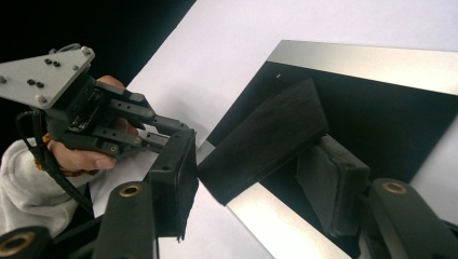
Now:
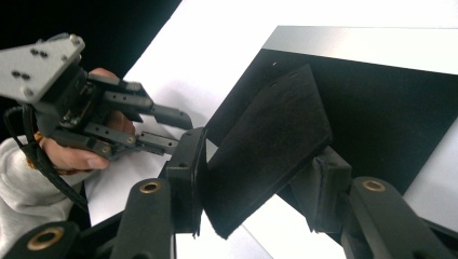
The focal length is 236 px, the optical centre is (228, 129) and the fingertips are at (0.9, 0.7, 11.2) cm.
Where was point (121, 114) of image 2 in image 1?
[125, 121]
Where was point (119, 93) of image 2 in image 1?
[123, 102]
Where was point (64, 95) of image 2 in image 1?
[74, 102]
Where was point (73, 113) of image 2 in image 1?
[82, 118]
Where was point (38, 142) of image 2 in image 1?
[46, 145]
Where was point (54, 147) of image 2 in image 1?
[62, 149]
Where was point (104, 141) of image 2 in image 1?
[111, 143]
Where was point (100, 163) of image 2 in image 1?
[108, 163]
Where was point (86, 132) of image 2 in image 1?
[94, 135]
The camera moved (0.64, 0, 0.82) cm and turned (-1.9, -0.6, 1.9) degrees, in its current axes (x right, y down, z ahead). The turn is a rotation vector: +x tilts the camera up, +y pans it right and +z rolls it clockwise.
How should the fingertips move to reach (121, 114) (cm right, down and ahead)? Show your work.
In image 1: (125, 121)
Lens distortion: small
Corrected for the turn = (125, 121) rotated by (1.9, 0.6, -1.9) degrees = (127, 117)
Parallax in x = 127 − 121 = 6 px, too small to triangulate
Depth by eye ≈ 25.3 cm
Right of the camera = (x − centre x) × depth ÷ focal length = (121 − 228) × 25.3 ÷ 236 = -11.5 cm
Down from the camera = (y − centre y) × depth ÷ focal length = (114 − 129) × 25.3 ÷ 236 = -1.6 cm
From the fingertips = (right, down, depth) − fingertips = (-11.5, -1.6, 25.3) − (0.9, 0.7, 11.2) = (-12.4, -2.3, 14.1) cm
Between the fingers? no
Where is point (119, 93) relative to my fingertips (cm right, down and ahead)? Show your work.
In image 1: (123, 102)
Lens distortion: small
Corrected for the turn = (123, 102) rotated by (1.9, 0.6, -1.9) degrees = (125, 98)
Parallax in x = 125 − 119 = 6 px, too small to triangulate
Depth by eye ≈ 23.0 cm
Right of the camera = (x − centre x) × depth ÷ focal length = (119 − 228) × 23.0 ÷ 236 = -10.6 cm
Down from the camera = (y − centre y) × depth ÷ focal length = (93 − 129) × 23.0 ÷ 236 = -3.5 cm
From the fingertips = (right, down, depth) − fingertips = (-10.6, -3.5, 23.0) − (0.9, 0.7, 11.2) = (-11.5, -4.2, 11.8) cm
Between the fingers? no
